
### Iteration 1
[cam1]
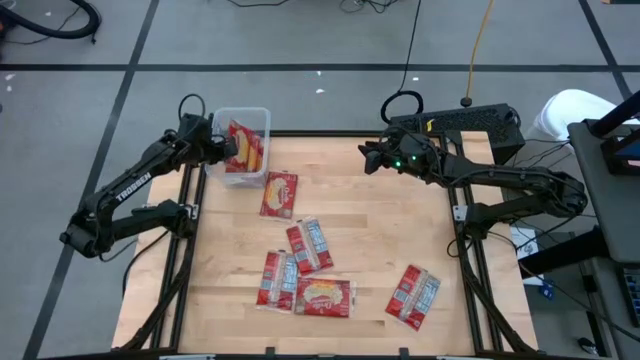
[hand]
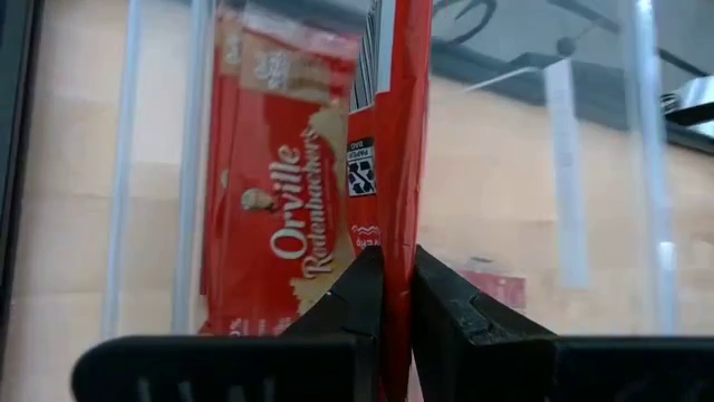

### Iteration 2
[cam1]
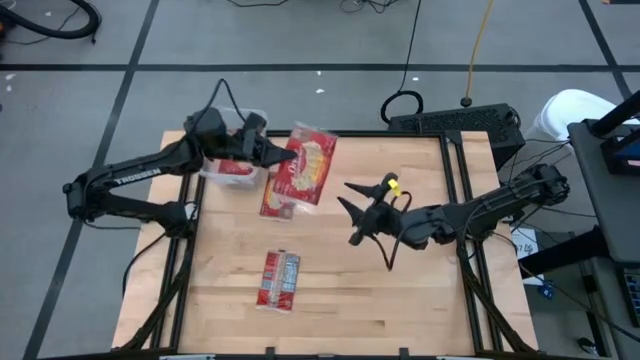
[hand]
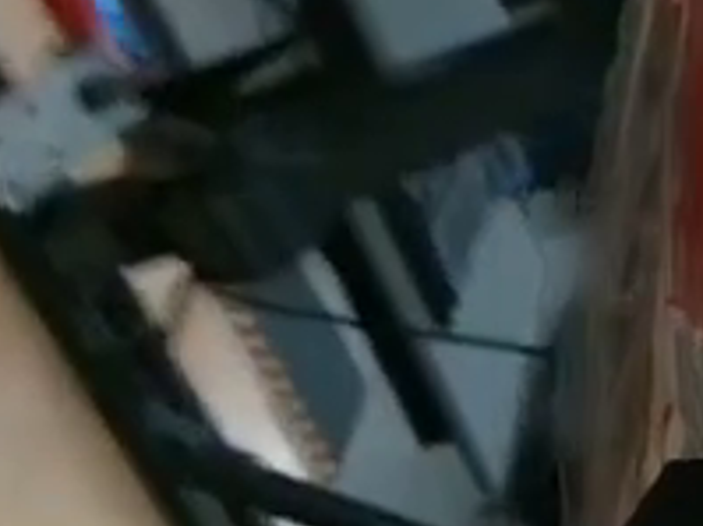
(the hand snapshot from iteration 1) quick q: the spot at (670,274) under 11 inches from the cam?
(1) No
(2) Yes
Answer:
1
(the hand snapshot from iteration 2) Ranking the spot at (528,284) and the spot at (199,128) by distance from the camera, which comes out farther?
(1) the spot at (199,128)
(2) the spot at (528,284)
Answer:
2
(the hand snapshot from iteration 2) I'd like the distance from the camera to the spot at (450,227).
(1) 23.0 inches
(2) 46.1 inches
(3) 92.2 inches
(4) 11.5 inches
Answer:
2
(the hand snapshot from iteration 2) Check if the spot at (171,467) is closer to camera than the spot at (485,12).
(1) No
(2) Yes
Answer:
2
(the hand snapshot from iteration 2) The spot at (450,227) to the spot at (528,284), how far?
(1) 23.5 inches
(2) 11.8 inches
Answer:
2
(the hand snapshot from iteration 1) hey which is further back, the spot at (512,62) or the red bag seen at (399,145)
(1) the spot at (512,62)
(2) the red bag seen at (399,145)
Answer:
1
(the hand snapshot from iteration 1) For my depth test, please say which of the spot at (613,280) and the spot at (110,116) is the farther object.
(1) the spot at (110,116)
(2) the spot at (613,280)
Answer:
2
